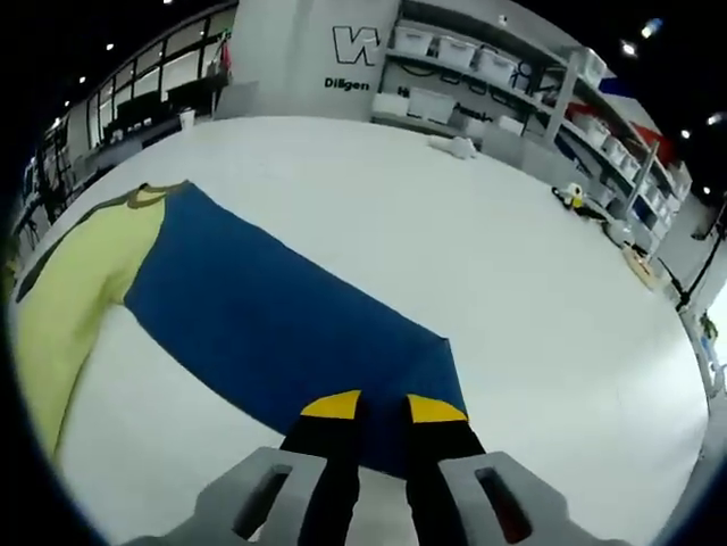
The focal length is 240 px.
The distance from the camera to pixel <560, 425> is 0.121 m.
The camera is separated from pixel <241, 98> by 1.442 m.
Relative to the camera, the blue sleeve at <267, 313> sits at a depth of 0.147 m.
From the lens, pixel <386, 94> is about 1.415 m away.
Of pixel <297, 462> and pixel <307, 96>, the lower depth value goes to pixel <297, 462>.
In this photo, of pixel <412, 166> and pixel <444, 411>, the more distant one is pixel <412, 166>.
